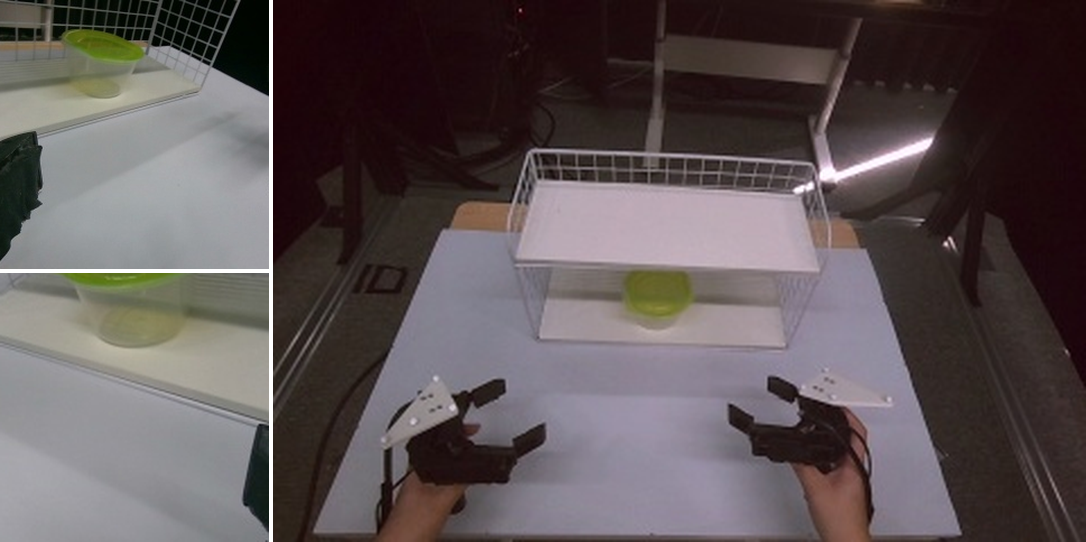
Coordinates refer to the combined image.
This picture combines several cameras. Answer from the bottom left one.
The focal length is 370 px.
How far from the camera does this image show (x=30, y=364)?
0.327 meters

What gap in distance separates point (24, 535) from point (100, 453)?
7.1 cm

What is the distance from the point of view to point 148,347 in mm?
299

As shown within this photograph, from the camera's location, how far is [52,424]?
26.8 centimetres

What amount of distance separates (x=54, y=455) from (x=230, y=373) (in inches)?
5.14

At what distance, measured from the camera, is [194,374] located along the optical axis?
0.269m

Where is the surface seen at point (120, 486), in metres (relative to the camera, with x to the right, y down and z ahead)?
(-0.009, 0.047, 0.223)

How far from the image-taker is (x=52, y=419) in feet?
0.891

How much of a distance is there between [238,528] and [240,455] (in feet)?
0.161

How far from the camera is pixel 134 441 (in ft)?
0.814

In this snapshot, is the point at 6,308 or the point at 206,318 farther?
the point at 6,308

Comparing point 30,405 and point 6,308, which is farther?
point 6,308

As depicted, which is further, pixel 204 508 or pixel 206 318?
pixel 206 318

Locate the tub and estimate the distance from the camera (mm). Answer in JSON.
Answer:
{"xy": [136, 287], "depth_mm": 245}

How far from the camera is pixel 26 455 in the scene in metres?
0.248

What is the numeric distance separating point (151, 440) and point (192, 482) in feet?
0.136

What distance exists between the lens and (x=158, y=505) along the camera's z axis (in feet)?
0.695

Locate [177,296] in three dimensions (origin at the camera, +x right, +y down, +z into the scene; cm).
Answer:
(2.8, -7.7, 27.1)
